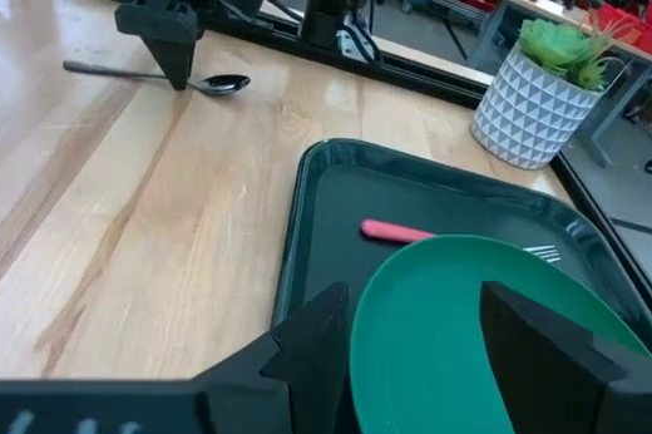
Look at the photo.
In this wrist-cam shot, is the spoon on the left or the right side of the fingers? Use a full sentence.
In the photo, the spoon is found to the left of the gripper.
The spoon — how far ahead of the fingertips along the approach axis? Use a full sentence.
The fingertips would draw level with the spoon after a forward move of 36.3 cm.
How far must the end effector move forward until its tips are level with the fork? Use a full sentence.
The forward offset of the fork from the gripper's fingertips along the tool axis is 23.9 cm.
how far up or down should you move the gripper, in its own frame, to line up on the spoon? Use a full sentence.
On the wrist cam picture, the spoon is away from where the fingers aim, vertically, by 4.7 cm up.
